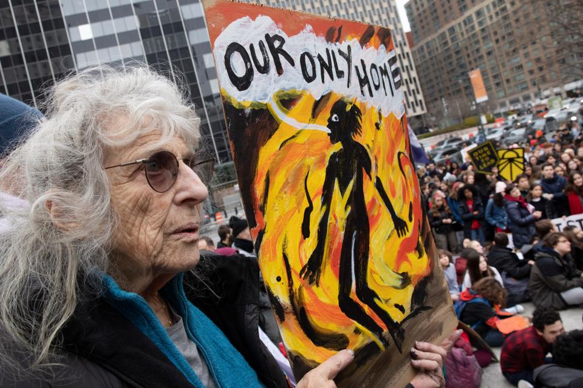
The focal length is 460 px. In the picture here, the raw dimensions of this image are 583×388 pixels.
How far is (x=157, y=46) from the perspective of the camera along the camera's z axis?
41.7 m

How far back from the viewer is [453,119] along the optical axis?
7700 centimetres

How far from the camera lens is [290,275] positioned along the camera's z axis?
1.34 meters

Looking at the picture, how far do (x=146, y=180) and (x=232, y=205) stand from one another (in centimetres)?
2917

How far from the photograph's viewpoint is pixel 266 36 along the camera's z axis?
1410 millimetres

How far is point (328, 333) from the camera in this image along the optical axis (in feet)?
4.59

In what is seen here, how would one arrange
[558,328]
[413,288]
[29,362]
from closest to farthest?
1. [29,362]
2. [413,288]
3. [558,328]

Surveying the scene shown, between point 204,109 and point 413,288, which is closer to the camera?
point 413,288

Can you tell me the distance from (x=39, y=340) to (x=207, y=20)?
2.97 feet

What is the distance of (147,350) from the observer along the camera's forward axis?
1.10 metres

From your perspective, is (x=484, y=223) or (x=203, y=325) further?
(x=484, y=223)

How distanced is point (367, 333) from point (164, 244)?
0.72 m

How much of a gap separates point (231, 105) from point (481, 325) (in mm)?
5011

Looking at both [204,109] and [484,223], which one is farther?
[204,109]

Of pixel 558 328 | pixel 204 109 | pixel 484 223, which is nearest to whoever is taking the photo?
pixel 558 328

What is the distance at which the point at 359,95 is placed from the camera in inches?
68.9

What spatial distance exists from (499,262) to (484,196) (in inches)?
132

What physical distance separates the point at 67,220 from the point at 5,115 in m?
0.61

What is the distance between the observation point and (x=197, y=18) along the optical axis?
4250 cm

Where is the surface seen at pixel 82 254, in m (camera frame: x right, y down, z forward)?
(-0.53, 0.15, 1.17)

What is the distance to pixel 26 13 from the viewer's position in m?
39.1

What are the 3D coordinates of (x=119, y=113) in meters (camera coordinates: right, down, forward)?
(-0.47, -0.22, 1.25)

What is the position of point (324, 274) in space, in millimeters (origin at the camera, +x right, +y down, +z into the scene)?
(103, 251, 1438)
